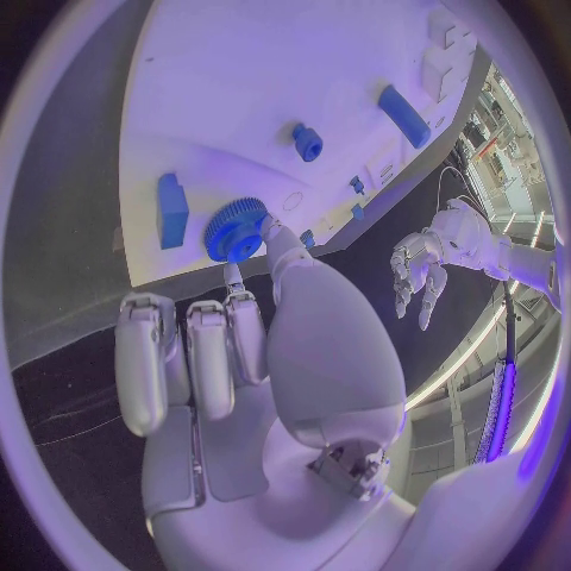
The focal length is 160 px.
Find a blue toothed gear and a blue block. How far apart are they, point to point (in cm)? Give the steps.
Blue toothed gear: pixel (232, 234), depth ≈ 12.0 cm
Blue block: pixel (171, 201), depth ≈ 6.0 cm
Gap across the image ≈ 1.2 cm
Depth gap = 12.0 − 6.0 = 6.0 cm
Total distance = √(gap across the image² + depth gap²) = √(1.2² + 6.0²) = 6.1 cm
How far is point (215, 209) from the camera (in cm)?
10.9
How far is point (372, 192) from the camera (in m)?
0.269
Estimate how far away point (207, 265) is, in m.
0.169
